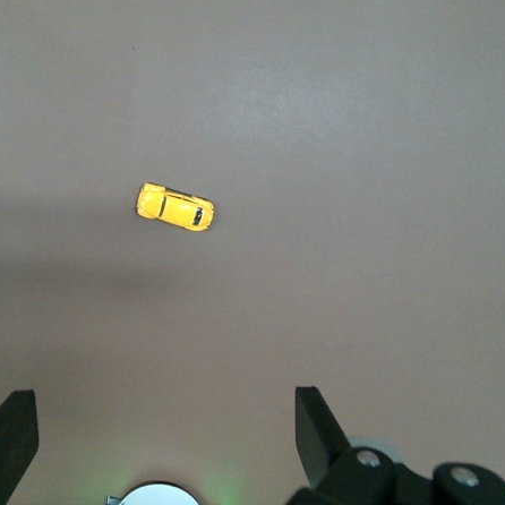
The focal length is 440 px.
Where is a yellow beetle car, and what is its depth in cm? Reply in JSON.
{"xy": [162, 204], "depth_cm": 59.8}
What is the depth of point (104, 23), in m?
0.592
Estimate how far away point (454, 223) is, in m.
0.625
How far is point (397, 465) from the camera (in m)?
0.105
